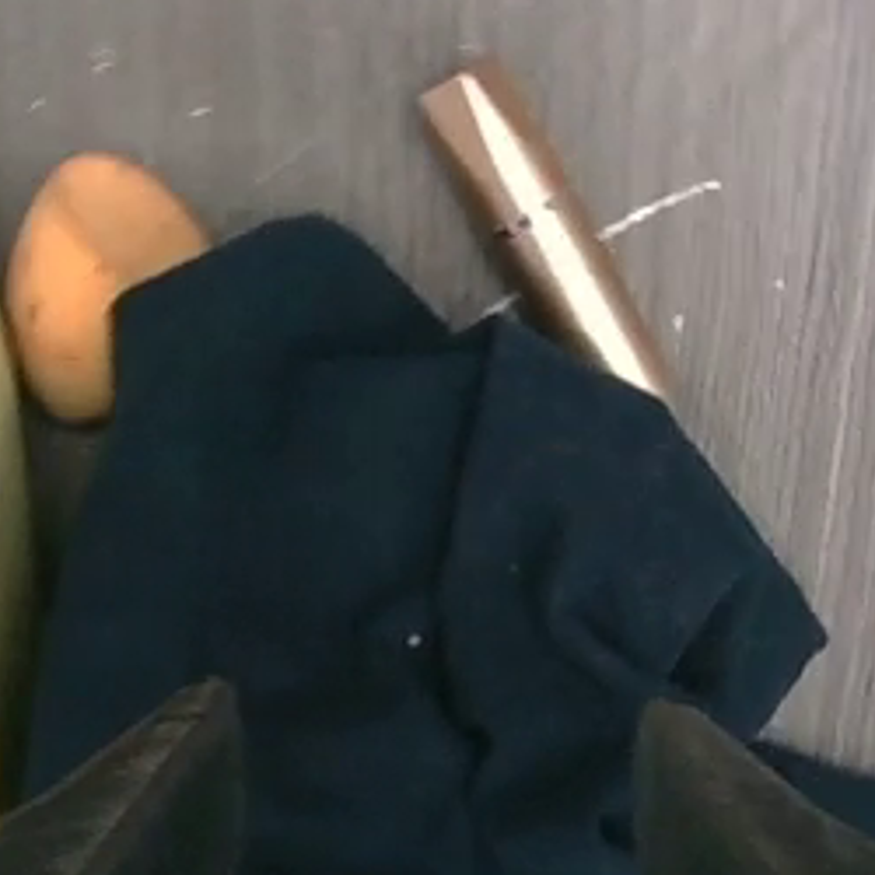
What's the gold tube near [540, 222]'s width?
0.018 metres
What's the overall length of the gold tube near [540, 222]?
0.072 metres
